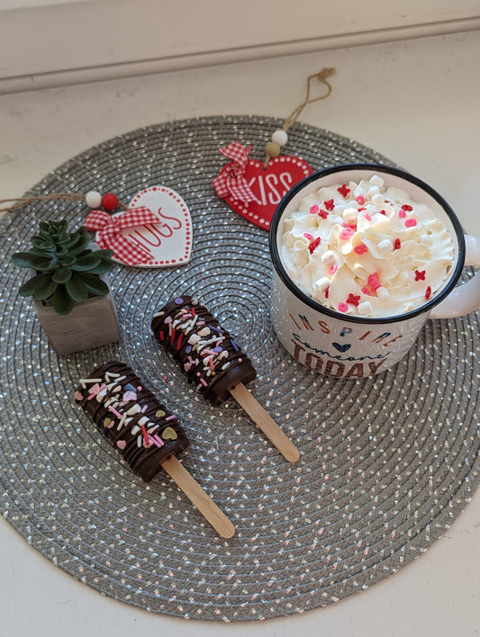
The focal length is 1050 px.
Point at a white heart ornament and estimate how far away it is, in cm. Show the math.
Location: (164, 231)
Edges: (155, 186), (167, 266)
Apparent size = sqrt((167 - 155)**2 + (266 - 186)**2) = 81 px
True size ~ 6.2 cm
Depth = focal length * true size / apparent size = 1050 * 6.2 / 81 = 80.4 cm
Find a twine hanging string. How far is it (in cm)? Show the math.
Location: (306, 101)
Edges: (264, 167), (330, 67)
Apparent size = sqrt((330 - 264)**2 + (167 - 67)**2) = 120 px
True size ~ 10.0 cm
Depth = focal length * true size / apparent size = 1050 * 10.0 / 120 = 87.5 cm
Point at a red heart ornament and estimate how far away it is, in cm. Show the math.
Location: (268, 186)
Edges: (240, 215), (297, 157)
Apparent size = sqrt((297 - 240)**2 + (215 - 157)**2) = 81 px
True size ~ 6.4 cm
Depth = focal length * true size / apparent size = 1050 * 6.4 / 81 = 83.0 cm
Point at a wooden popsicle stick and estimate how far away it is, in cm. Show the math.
Location: (198, 497)
Edges: (167, 458), (232, 536)
Apparent size = sqrt((232 - 167)**2 + (536 - 458)**2) = 102 px
True size ~ 6.9 cm
Depth = focal length * true size / apparent size = 1050 * 6.9 / 102 = 71.0 cm
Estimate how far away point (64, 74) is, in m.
0.85
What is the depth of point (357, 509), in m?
0.72
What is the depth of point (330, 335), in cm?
69.0
